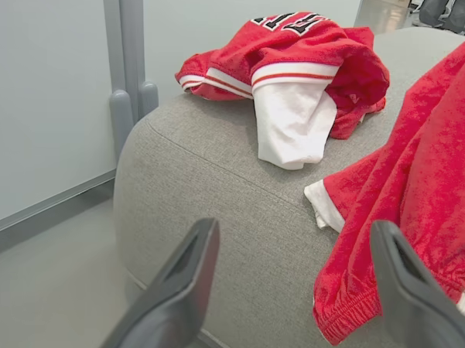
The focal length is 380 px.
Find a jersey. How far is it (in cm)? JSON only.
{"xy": [298, 63], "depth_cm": 33.8}
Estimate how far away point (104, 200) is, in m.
0.776
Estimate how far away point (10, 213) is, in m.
0.603
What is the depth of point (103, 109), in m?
0.668
